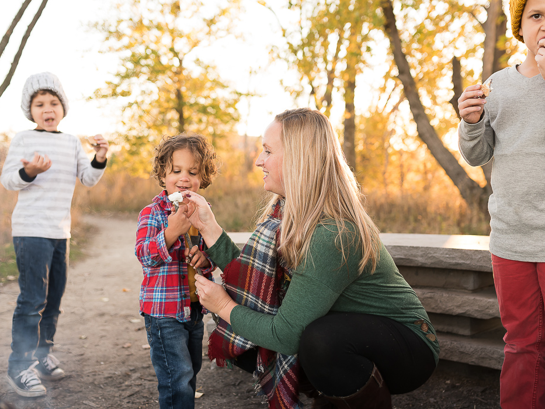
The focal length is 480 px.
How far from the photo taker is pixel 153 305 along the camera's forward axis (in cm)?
212

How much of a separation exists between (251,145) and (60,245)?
1341 inches

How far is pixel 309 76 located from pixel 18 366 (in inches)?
277

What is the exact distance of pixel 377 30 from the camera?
7.95 meters

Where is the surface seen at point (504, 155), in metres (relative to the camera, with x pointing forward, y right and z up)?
(1.98, 0.96, 0.20)

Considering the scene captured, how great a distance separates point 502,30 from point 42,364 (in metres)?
6.47

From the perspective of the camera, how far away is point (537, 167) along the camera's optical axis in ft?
6.10

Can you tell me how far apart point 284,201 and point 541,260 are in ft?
3.40

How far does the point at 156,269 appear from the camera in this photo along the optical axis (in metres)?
2.20

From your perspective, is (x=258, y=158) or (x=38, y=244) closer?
(x=258, y=158)

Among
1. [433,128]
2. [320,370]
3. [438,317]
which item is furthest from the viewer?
[433,128]

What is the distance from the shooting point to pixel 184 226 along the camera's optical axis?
2.06 m

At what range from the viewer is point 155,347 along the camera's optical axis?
6.93 feet

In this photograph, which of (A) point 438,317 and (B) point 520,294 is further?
(A) point 438,317

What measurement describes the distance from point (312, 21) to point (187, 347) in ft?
23.7

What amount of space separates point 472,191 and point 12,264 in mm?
5925

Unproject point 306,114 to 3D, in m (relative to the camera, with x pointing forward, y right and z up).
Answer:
(1.93, 0.14, 0.36)

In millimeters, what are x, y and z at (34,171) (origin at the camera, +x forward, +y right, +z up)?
(2748, -1342, 186)

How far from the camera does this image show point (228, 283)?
2011 mm

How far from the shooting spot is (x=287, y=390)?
1.89 metres

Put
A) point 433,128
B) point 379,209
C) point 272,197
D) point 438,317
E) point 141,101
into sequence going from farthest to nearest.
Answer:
1. point 141,101
2. point 379,209
3. point 433,128
4. point 438,317
5. point 272,197

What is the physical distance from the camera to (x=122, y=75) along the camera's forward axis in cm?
1426

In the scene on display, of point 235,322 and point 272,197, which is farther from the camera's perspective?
point 272,197
